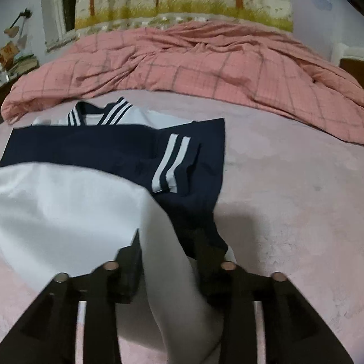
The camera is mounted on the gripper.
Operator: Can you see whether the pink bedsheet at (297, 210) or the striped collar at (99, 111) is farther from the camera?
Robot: the striped collar
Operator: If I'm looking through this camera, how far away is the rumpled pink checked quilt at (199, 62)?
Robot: 15.2 in
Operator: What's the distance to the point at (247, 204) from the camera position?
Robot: 8.2 in
